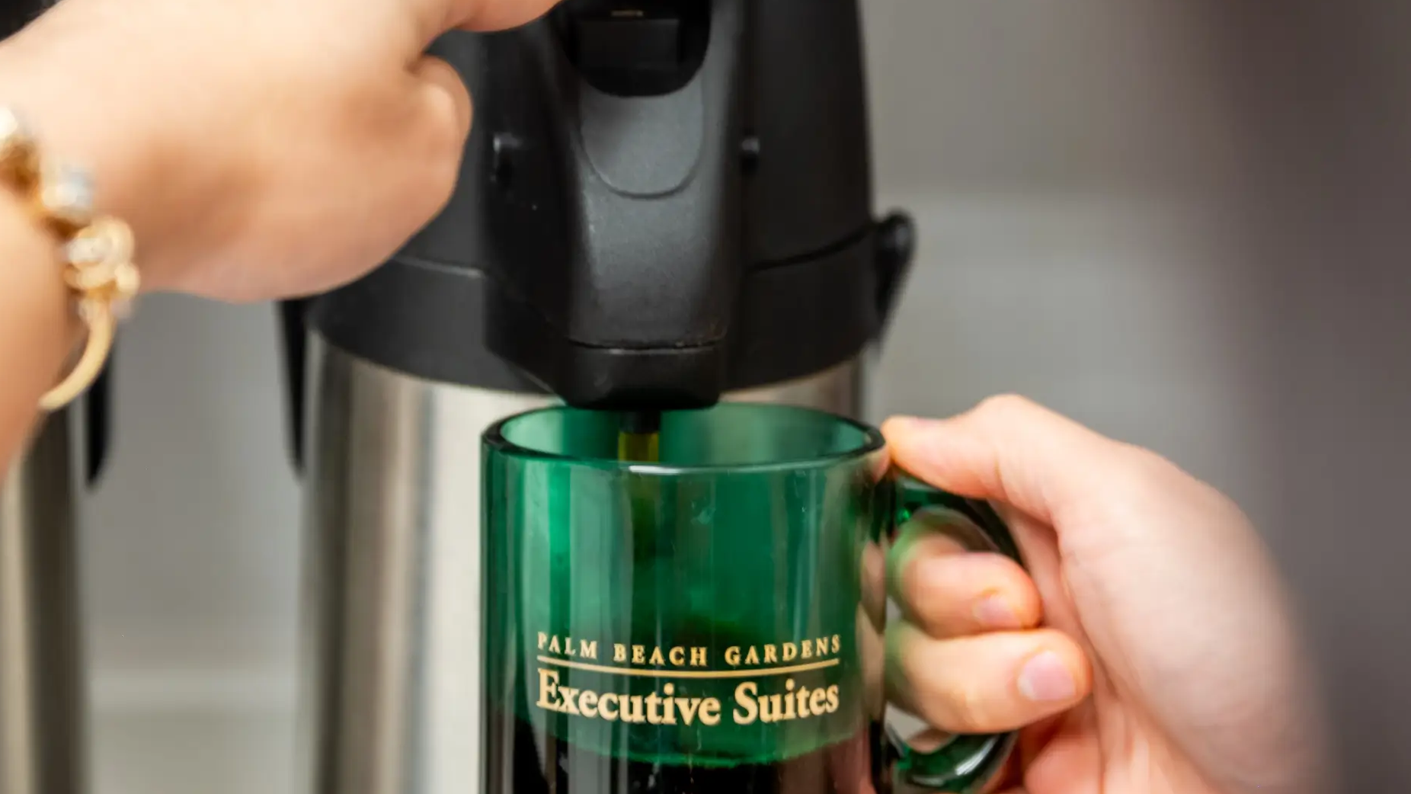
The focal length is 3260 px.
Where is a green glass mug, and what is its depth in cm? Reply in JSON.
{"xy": [701, 658], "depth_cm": 63.9}
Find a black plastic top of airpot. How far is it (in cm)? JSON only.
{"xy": [653, 154], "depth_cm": 68.4}
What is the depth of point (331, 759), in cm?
82.6
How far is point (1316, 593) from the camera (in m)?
0.403
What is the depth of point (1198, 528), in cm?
73.8
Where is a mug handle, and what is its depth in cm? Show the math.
Pixel: (973, 535)
Opposite edges: (936, 487), (950, 793)
Size in pixels = √((950 − 936)² + (793 − 487)²) = 306 px
Physical size ≈ 6.9 cm
Distance from the camera = focal length × physical size ÷ size in pixels = 3260 × 6.9 ÷ 306 = 73.5 cm
